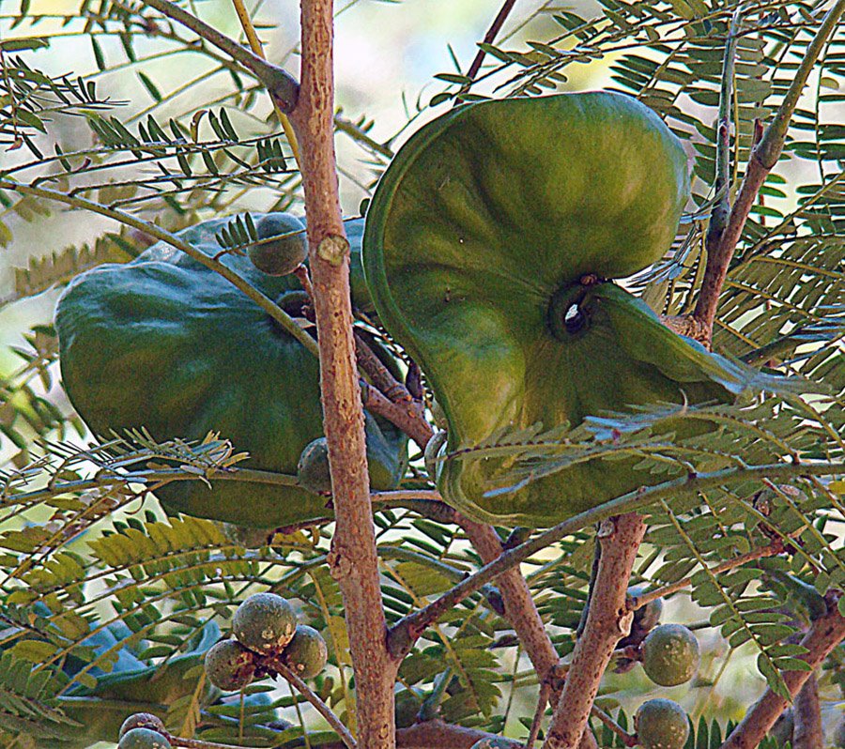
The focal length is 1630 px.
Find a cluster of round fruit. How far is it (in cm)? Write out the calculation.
Position in the image: (265, 645)
Opposite edges: (205, 663), (315, 630)
Span in pixels = sqrt((315 - 205)^2 + (663 - 630)^2) = 115 px
Real span ≈ 2.6 cm
Depth = focal length * real span / span in pixels = 1630 * 2.6 / 115 = 36.9 cm
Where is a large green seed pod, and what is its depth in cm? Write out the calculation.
Position in the image: (536, 283)
Opposite edges: (521, 99), (551, 524)
Span in pixels = sqrt((551 - 521)^2 + (524 - 99)^2) = 426 px
Real span ≈ 8.8 cm
Depth = focal length * real span / span in pixels = 1630 * 8.8 / 426 = 33.7 cm
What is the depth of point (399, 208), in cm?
33.6
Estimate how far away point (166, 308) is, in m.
0.414
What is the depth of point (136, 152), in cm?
35.8
